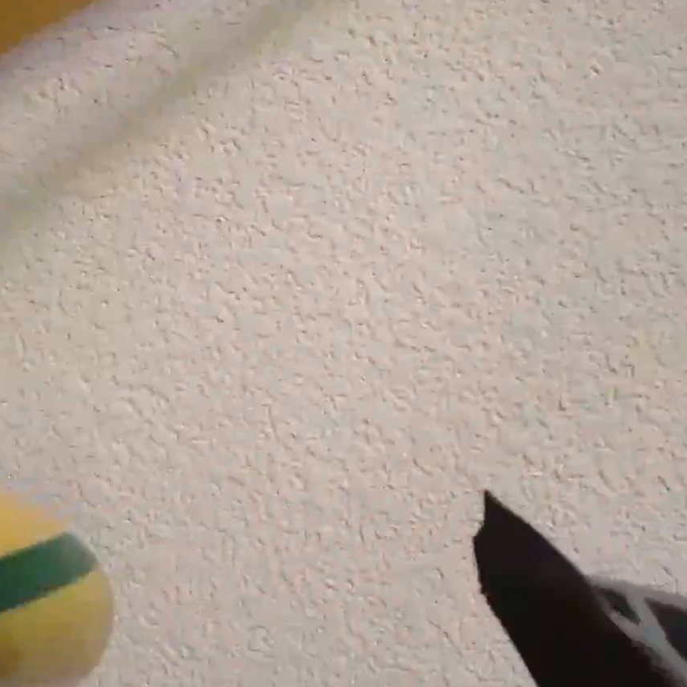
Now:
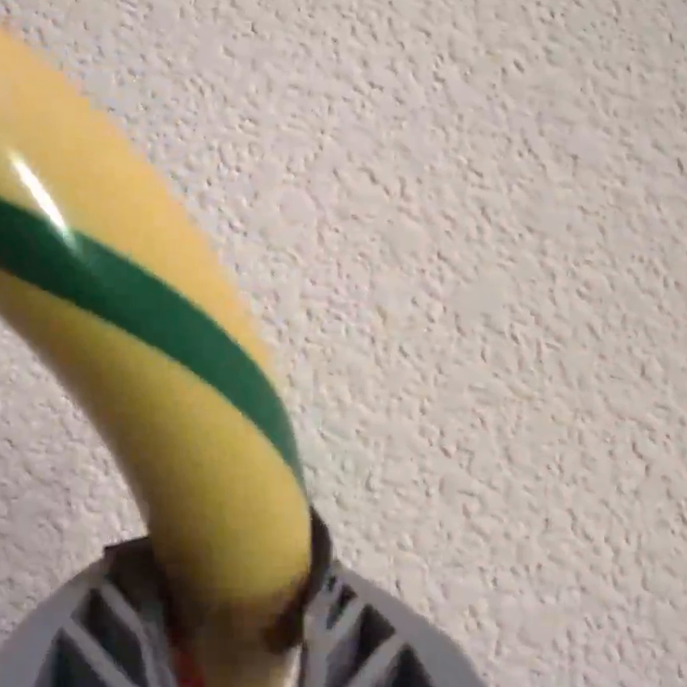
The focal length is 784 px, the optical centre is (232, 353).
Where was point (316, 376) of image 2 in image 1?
[502, 338]
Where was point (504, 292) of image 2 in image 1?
[627, 242]
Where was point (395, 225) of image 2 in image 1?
[533, 213]
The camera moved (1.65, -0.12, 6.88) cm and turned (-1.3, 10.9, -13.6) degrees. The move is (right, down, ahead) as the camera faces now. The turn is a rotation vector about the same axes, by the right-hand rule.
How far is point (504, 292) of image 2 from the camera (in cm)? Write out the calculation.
Same point in image 1: (627, 242)
Lens distortion: too large to triangulate
Depth ≈ 17.2 cm
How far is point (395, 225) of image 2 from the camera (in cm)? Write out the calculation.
Same point in image 1: (533, 213)
Lens distortion: small
With the camera's turn undone = (533, 213) rotated by (1.3, -10.9, 13.6) degrees = (398, 257)
Disparity in y = 257 - 225 = 32 px
Pixels from centre = 257 - 353 = -96 px
Depth = (focal length · move down - pixels from centre · move ahead) / disparity = (784 · (-0.12) - (-96) · 6.88) / 32 = (-94.08 - (-660.48)) / 32 = 566.4 / 32 = 17.7 cm
